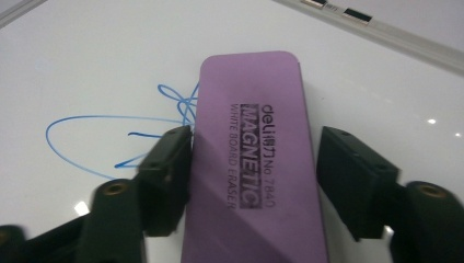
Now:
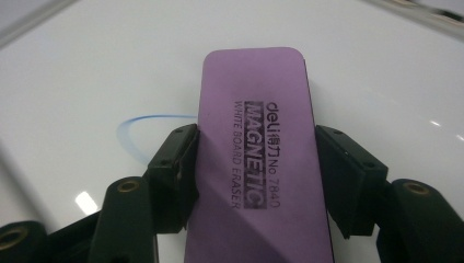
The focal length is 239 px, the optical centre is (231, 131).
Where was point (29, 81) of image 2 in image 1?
out of view
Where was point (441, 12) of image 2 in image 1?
[349, 11]
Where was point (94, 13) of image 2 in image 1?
[38, 25]
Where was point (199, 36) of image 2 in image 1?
[129, 42]
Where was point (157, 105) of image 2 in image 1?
[82, 107]
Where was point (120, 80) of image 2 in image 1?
[53, 85]
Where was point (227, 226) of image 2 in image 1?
moved
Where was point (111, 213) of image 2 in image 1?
on the gripper
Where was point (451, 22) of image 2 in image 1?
[356, 20]
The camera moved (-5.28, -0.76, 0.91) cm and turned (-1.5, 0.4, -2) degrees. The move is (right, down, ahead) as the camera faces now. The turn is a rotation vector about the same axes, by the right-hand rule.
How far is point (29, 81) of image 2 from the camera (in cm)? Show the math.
In image 1: out of view, so can't triangulate
Estimated depth ~ 16.2 cm
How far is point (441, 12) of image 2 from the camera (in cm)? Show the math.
In image 1: (349, 11)
Lens distortion: small
Without the rotation = (349, 11) rotated by (1.5, -0.4, 2) degrees = (353, 8)
Shift in x = 353 - 441 = -88 px
Pixels from centre = 353 - 231 = 122 px
Depth = (focal length * move right - pixels from centre * move ahead) / shift = (239 * (-5.28) - 122 * 0.91) / (-88) = (-1261.92 - 111.02) / (-88) = -1372.94 / (-88) = 15.6 cm
